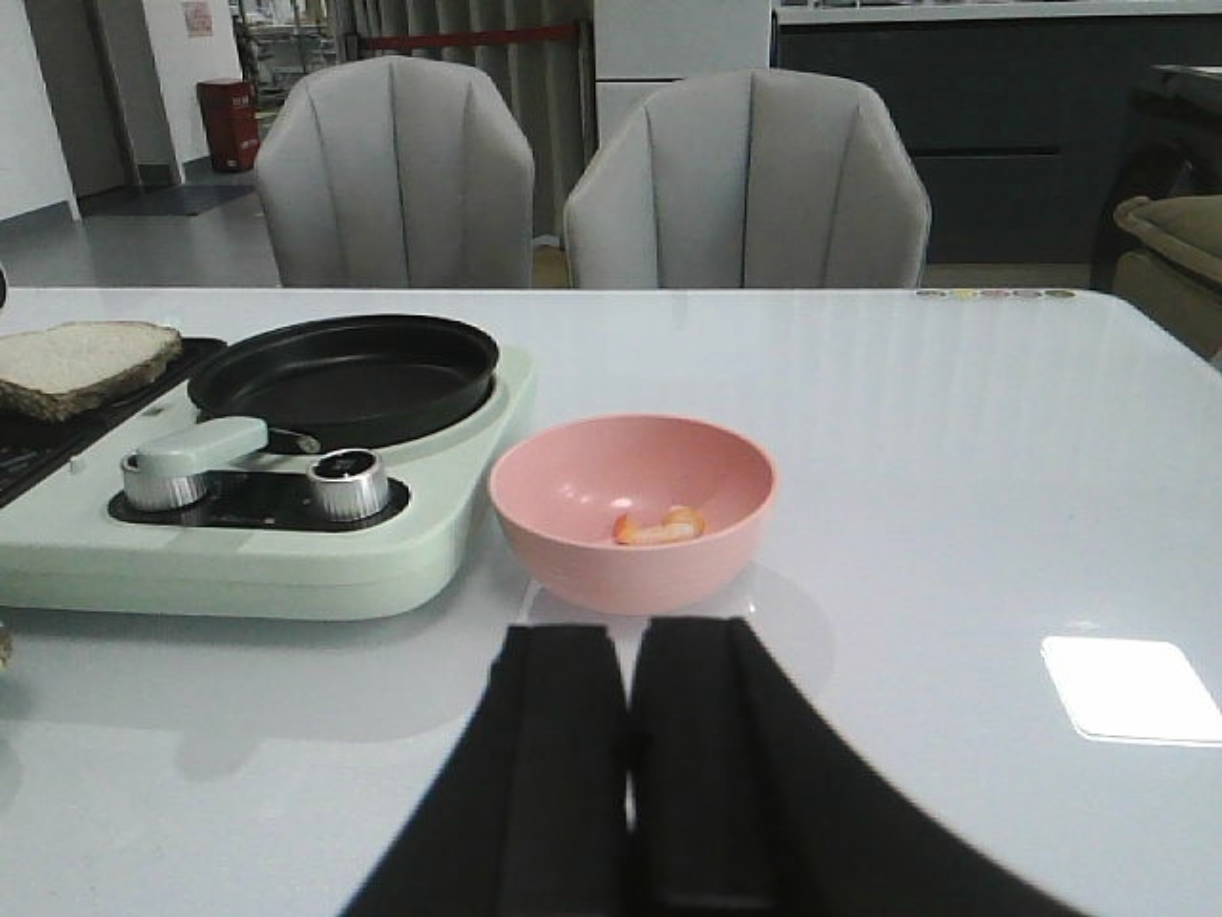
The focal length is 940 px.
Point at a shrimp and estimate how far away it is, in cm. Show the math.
Location: (680, 524)
Edge pixels: (613, 533), (703, 520)
Size in pixels = sqrt((703 - 613)^2 + (533 - 520)^2) = 91 px
Actual size: about 4.4 cm
Depth = focal length * actual size / size in pixels = 940 * 4.4 / 91 = 45.5 cm
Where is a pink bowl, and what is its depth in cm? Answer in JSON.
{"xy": [562, 486], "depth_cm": 47.0}
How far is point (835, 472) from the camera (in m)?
0.554
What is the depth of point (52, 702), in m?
0.389
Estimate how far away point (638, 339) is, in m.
0.777
